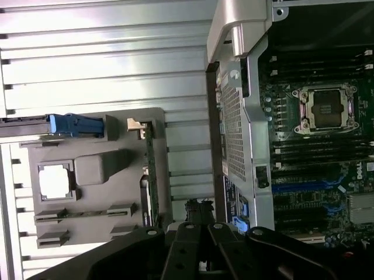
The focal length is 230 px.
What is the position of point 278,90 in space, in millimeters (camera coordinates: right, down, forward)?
(141, -81, 353)

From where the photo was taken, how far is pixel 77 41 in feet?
1.201

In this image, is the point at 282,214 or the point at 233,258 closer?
the point at 233,258

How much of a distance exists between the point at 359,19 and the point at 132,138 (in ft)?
1.079

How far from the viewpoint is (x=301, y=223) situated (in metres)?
0.360

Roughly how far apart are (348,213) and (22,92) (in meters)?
0.558

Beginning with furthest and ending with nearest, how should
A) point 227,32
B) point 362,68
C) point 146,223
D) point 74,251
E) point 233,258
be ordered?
1. point 74,251
2. point 362,68
3. point 146,223
4. point 227,32
5. point 233,258

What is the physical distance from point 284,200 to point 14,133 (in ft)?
1.189

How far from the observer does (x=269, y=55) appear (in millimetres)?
343

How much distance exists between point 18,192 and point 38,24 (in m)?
0.275

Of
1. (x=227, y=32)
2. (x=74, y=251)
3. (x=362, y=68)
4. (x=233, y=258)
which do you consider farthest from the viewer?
(x=74, y=251)

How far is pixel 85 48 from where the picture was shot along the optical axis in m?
0.366

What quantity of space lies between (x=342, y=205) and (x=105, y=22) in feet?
1.549

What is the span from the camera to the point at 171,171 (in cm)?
37.4

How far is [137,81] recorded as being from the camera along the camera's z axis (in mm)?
368

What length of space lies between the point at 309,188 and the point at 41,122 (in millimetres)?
369

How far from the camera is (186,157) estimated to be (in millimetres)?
373

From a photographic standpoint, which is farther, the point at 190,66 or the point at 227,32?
the point at 190,66

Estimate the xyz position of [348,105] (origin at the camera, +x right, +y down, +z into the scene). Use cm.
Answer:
(25.0, -5.8, 35.2)

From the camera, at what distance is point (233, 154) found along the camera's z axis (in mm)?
278

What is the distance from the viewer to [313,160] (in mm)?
355

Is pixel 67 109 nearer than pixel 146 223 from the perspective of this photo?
No

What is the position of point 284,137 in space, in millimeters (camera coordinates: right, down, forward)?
(153, -9, 355)
